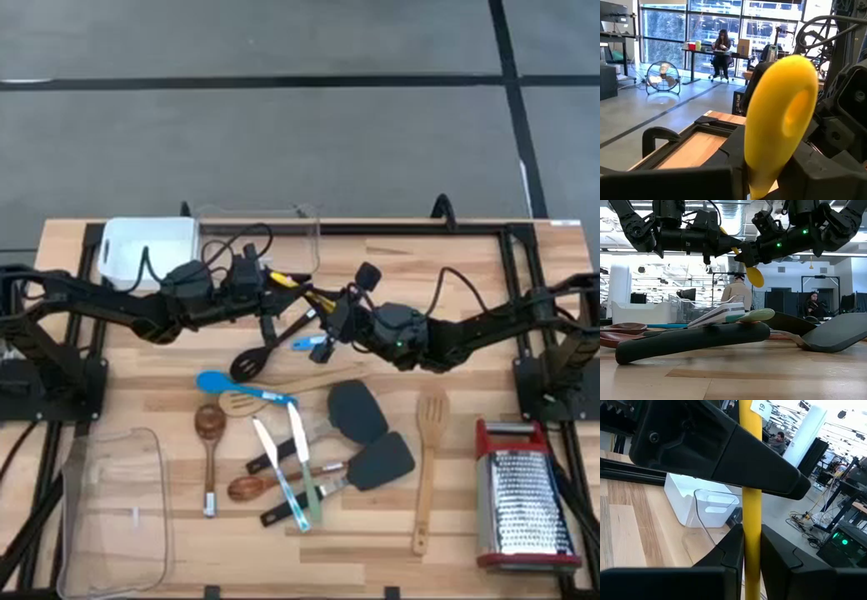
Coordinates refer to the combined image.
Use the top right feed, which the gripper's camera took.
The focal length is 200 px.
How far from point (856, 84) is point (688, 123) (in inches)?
102.17

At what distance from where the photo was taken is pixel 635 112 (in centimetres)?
282.4

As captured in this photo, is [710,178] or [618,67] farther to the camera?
[618,67]

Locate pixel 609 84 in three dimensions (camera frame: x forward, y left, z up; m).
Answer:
(3.241, 1.965, 0.251)

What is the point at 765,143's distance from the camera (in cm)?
6.5

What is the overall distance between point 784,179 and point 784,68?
0.165 ft

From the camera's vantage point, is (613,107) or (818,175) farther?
(613,107)

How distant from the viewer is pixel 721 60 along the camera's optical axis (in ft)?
13.468

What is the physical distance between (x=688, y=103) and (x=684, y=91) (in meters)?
0.630

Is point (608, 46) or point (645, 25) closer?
point (608, 46)

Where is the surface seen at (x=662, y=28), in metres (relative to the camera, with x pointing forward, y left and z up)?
(4.901, 1.722, 1.732)

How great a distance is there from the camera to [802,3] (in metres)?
3.850

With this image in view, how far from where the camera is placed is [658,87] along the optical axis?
3.715 m

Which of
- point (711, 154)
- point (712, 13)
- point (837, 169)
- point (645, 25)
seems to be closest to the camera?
point (837, 169)

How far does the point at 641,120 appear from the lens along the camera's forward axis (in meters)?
2.629

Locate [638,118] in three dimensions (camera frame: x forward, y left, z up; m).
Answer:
(2.662, 1.242, -0.240)

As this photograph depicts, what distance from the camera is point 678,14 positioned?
15.496 feet

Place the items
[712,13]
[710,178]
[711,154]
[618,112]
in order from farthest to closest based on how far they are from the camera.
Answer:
[712,13] → [618,112] → [711,154] → [710,178]

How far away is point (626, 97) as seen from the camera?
11.099 feet

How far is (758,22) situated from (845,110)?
4472 mm

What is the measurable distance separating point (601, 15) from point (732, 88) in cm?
269.9

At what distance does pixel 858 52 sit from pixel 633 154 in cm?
206.9

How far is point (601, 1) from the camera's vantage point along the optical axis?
11.615 ft
